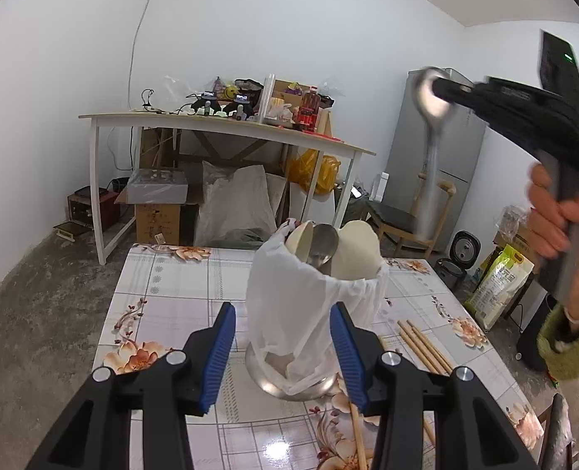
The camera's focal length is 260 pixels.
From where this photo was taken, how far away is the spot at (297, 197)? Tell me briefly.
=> It's roughly 1.84 metres from the lens.
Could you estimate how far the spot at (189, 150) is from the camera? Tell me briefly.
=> Around 1.90 metres.
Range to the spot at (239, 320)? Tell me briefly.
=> 0.34 metres from the camera.
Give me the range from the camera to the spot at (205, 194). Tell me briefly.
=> 1.24 metres, roughly.
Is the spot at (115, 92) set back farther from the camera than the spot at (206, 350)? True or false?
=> true
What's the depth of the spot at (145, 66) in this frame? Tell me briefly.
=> About 1.61 metres.
